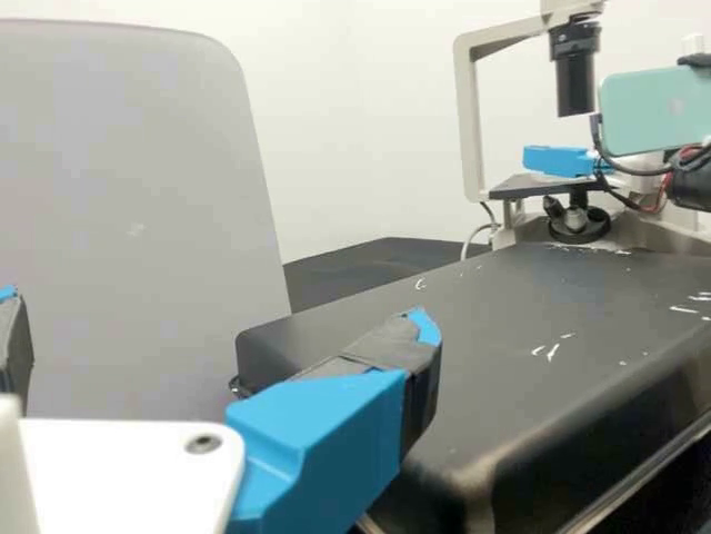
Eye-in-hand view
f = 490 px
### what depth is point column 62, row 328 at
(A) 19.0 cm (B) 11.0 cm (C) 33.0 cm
C

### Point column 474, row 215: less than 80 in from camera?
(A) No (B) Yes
B

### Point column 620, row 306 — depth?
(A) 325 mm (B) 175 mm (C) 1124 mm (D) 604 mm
A

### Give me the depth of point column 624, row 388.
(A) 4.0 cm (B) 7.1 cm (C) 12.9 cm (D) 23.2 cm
D

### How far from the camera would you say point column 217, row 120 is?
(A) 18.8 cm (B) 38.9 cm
B

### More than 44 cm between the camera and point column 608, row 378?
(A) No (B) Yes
A

